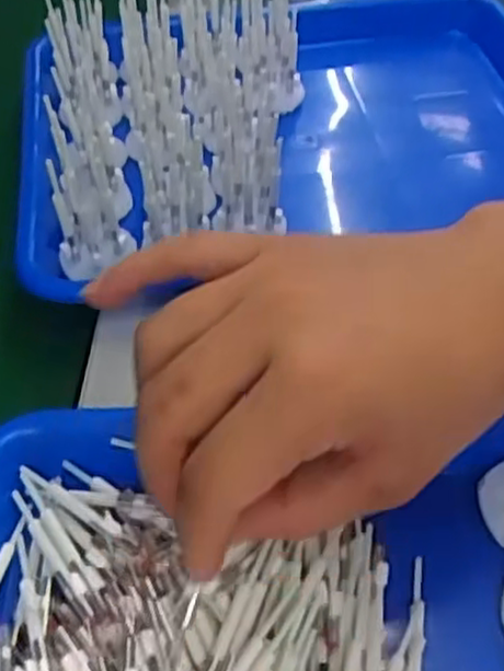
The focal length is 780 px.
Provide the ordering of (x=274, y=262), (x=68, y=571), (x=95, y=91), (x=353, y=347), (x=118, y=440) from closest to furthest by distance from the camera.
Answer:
(x=353, y=347)
(x=274, y=262)
(x=68, y=571)
(x=118, y=440)
(x=95, y=91)

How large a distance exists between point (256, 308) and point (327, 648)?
0.123m

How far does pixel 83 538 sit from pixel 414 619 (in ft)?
0.401

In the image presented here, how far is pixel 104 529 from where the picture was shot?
292 mm

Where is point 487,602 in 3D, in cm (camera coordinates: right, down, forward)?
(8.6, 9.6, 29.9)

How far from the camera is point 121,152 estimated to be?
1.465 ft

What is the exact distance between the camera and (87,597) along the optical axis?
284 millimetres

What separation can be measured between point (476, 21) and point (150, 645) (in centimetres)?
46.7

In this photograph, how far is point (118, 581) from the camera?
28.6 centimetres

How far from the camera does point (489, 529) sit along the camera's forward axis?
306 millimetres

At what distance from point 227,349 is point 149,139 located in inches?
9.67

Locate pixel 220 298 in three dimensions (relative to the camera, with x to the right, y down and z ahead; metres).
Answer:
(-0.010, -0.013, 0.258)

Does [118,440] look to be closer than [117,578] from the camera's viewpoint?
No

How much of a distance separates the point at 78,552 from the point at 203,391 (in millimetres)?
92

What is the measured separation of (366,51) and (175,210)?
0.240 metres

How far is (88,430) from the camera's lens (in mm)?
325

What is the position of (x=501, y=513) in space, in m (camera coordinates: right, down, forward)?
(0.094, 0.067, 0.306)

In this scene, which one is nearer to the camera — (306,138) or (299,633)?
(299,633)

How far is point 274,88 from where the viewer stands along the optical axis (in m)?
0.475

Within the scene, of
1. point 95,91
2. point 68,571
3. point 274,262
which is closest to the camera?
point 274,262

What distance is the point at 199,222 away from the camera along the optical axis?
0.394 m

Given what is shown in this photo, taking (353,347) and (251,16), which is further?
(251,16)

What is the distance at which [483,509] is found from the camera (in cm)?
30.9
